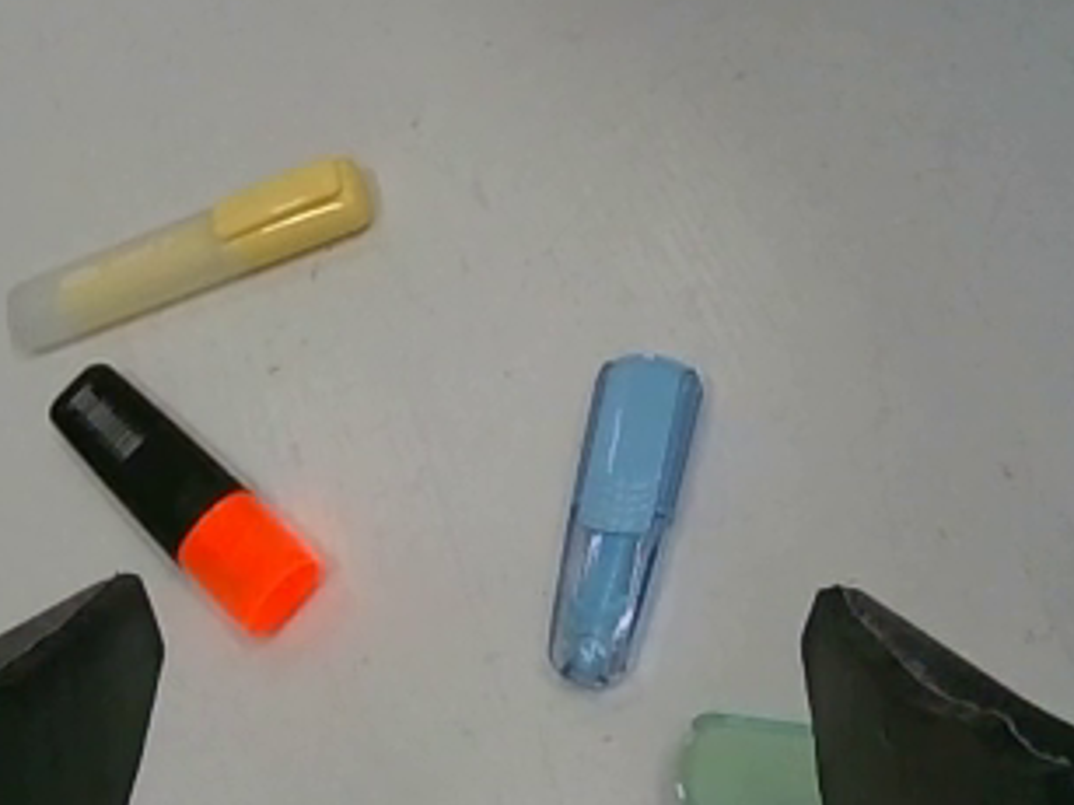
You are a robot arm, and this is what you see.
The distance from the camera to the blue highlighter comes out to 346 millimeters.
The blue highlighter is approximately 23 millimeters in width.
Tip to tip, the blue highlighter measures about 85 millimeters.
